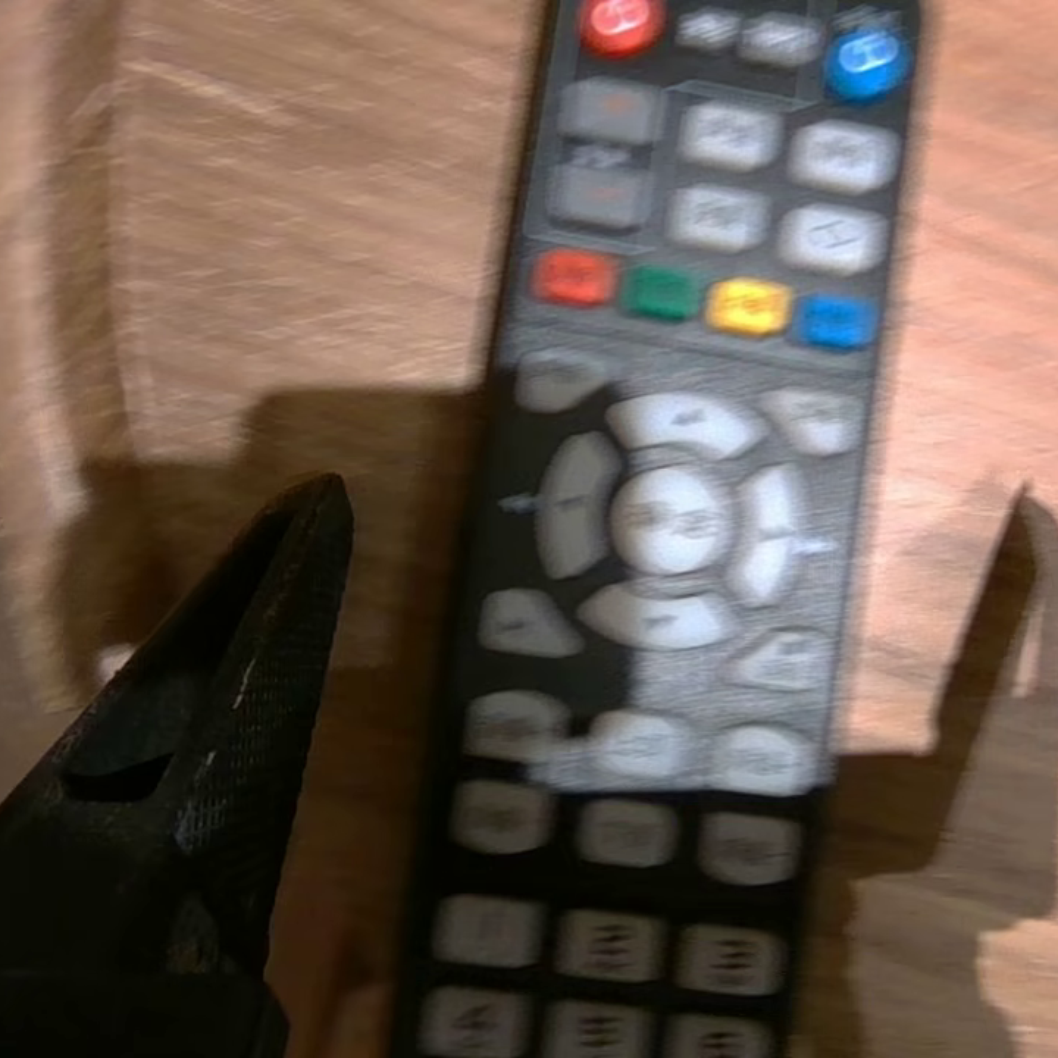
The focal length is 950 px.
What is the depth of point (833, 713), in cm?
11.4
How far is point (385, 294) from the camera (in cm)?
12.7
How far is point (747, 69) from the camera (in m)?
0.119
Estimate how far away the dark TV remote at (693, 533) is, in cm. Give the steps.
Physical span ≈ 4.6 cm
Opposite edges: (471, 502), (852, 556)
Apparent span = √((852 - 471)² + (556 - 502)²) = 385 px
Depth = focal length × physical span / apparent span = 950 × 4.6 / 385 = 11.4 cm
